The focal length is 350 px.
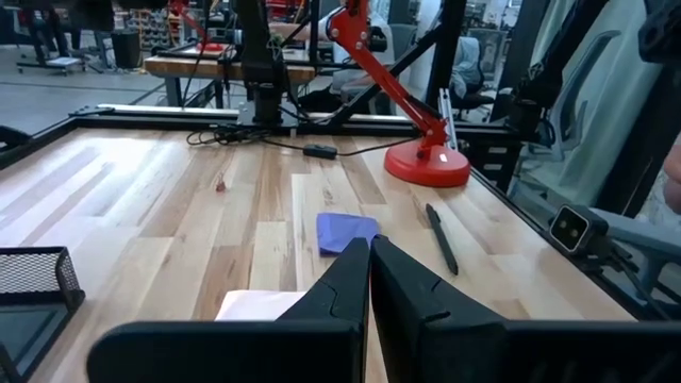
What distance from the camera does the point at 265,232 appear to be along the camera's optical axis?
1.329 ft

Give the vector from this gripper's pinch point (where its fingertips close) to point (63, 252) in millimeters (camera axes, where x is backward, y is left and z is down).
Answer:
(-157, 229, 27)

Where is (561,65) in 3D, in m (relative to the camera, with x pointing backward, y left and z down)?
(-0.689, -0.442, -0.260)

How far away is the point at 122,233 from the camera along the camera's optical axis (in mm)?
379

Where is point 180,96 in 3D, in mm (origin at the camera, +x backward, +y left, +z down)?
(-1658, 787, -474)

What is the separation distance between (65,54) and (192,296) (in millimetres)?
5902

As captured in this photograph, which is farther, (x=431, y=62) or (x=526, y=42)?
(x=526, y=42)

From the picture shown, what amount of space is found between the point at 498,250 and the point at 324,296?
15.45 inches

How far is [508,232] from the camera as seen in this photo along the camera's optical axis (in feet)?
1.458

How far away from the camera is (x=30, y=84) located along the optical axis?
3840mm

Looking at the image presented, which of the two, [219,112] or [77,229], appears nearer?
[77,229]

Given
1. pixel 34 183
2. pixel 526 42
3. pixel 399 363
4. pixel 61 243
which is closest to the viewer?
pixel 399 363

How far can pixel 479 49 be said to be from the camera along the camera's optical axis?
10.926 ft

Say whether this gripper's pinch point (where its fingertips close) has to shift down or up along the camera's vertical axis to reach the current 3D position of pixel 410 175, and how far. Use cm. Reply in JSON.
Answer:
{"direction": "up", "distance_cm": 5.0}

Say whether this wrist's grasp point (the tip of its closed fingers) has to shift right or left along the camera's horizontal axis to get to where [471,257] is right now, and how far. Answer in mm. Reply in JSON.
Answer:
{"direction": "right", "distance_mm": 137}

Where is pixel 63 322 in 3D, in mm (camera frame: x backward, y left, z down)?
(-267, 219, 101)

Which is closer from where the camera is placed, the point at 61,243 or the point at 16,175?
the point at 61,243

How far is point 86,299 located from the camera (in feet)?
0.962

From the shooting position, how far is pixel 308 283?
0.333 metres

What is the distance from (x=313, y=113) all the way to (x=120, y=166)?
39.9cm

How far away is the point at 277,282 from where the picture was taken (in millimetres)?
331

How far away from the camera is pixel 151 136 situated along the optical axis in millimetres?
654

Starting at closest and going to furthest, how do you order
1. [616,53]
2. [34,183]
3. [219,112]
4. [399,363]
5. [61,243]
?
[399,363], [61,243], [34,183], [219,112], [616,53]

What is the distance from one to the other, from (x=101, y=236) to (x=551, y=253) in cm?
51.5

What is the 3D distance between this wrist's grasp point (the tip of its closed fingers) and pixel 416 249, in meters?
0.301

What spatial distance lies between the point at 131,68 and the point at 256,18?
511.2 centimetres

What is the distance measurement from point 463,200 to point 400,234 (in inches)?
5.91
